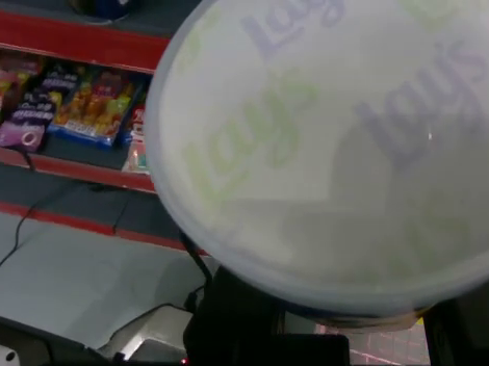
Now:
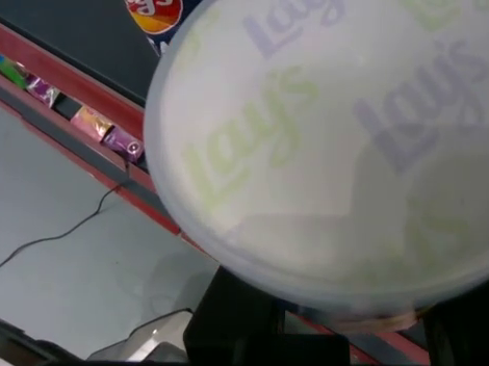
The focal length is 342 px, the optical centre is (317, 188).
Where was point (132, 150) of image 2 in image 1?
[28, 141]
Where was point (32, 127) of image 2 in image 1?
out of view
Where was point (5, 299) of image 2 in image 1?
out of view
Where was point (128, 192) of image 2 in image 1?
[48, 213]
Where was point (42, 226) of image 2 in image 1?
out of view
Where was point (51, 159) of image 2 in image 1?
out of view
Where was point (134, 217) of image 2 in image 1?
[61, 236]
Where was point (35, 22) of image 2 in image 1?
out of view
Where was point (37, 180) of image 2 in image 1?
out of view
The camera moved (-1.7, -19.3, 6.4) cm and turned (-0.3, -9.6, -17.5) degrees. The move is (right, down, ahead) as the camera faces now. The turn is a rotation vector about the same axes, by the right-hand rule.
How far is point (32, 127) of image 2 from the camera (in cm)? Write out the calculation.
Match in image 1: out of view, so can't triangulate
Depth by eye ≈ 141.3 cm
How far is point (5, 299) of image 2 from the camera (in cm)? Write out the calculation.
Match in image 1: out of view, so can't triangulate
Depth by eye ≈ 120.9 cm
